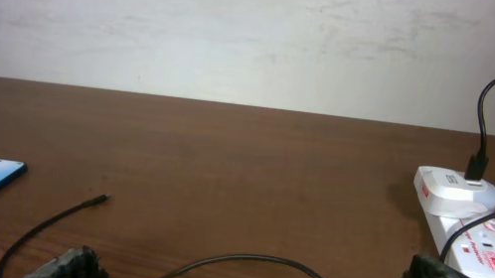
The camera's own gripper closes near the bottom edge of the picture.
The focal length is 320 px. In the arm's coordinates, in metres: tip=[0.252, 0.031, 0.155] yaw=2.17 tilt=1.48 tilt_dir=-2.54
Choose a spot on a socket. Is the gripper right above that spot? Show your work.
Socket: pixel (482, 239)
Going straight down, the gripper lands: below the image
Error right in the image ≈ 0.222 m
Error up in the image ≈ 0.162 m
Image right, in the arm's axes = (cos(yaw), sin(yaw)) = (cos(2.17), sin(2.17)) = (-0.564, 0.826)
Image up, in the arm's axes = (-sin(yaw), cos(yaw)) = (-0.826, -0.564)
Move = error right × image right + error up × image up = 0.222 × (-0.564, 0.826) + 0.162 × (-0.826, -0.564) = (-0.259, 0.092) m
Target = tip + move = (0.252, 0.031) + (-0.259, 0.092) = (-0.007, 0.123) m
Distance to move = √((-0.259)² + 0.092²) = 0.275 m
Lined up (within 0.02 m)? 0.275 ≥ 0.02, so no
